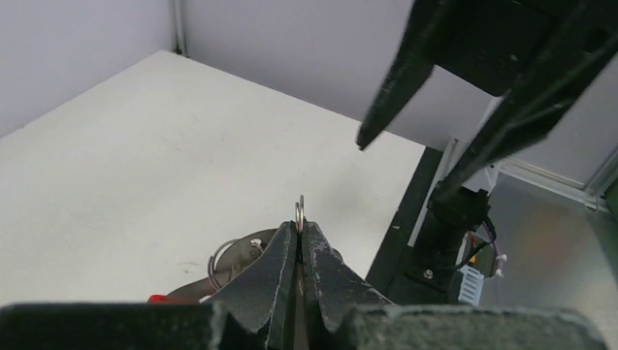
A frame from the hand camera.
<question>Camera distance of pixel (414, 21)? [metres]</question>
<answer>About 0.18 m</answer>
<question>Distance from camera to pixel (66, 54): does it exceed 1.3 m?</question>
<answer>No</answer>
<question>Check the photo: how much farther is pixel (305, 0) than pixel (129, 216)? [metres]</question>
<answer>About 0.21 m</answer>
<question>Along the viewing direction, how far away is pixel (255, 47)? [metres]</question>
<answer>About 1.01 m</answer>
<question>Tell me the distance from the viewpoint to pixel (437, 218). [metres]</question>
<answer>About 0.65 m</answer>
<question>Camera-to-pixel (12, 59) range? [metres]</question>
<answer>About 0.73 m</answer>
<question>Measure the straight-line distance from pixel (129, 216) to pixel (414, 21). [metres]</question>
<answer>About 0.61 m</answer>
